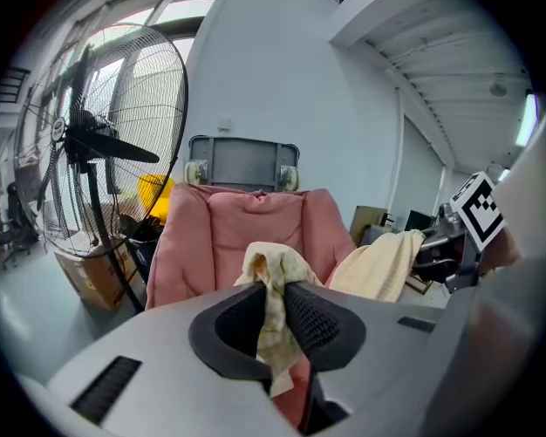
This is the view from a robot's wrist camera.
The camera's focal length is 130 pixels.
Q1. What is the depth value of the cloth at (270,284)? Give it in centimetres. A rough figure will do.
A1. Approximately 10 centimetres

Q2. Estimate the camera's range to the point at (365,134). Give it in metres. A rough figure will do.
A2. Approximately 1.07 metres

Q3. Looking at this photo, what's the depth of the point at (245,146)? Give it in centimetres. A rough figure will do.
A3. Approximately 74 centimetres

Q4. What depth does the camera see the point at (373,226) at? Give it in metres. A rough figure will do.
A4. Approximately 1.35 metres

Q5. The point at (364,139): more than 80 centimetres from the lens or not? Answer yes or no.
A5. Yes

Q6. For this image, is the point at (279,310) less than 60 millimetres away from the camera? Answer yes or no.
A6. No

